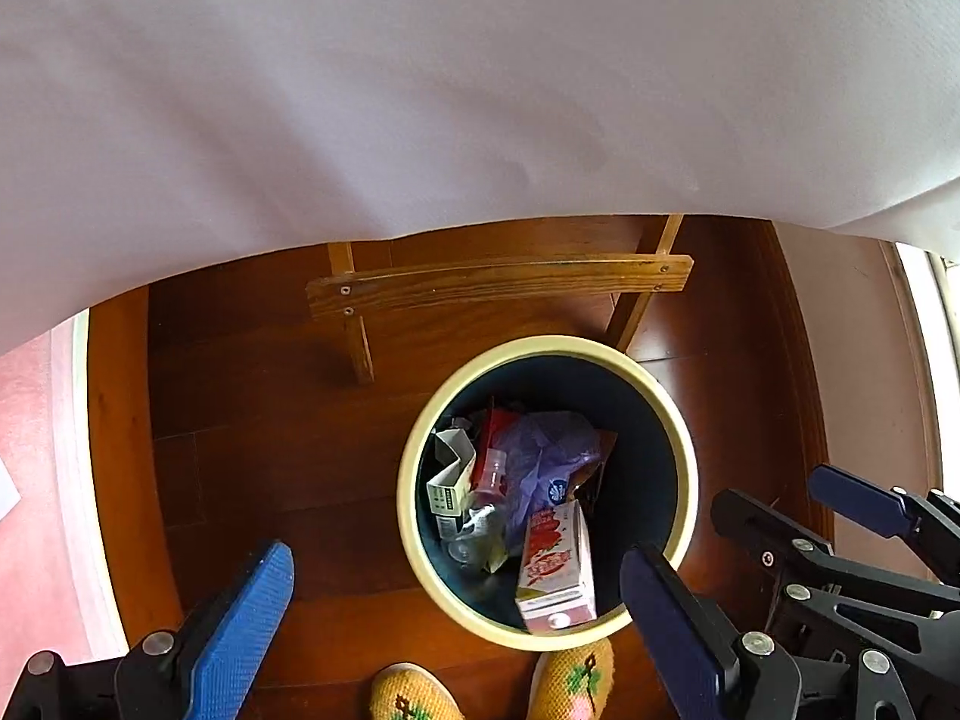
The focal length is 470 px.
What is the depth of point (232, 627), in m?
0.075
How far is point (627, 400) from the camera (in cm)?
39.3
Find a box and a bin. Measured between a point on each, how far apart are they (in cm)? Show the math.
Box: pixel (556, 592), depth: about 38.3 cm
Bin: pixel (648, 493), depth: about 42.6 cm
Gap across the image: about 12.8 cm
Depth gap = 42.6 - 38.3 = 4.3 cm
Total distance = sqrt(gap across the image^2 + depth gap^2) = sqrt(12.8^2 + 4.3^2) = 13.5 cm
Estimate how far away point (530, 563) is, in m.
0.421
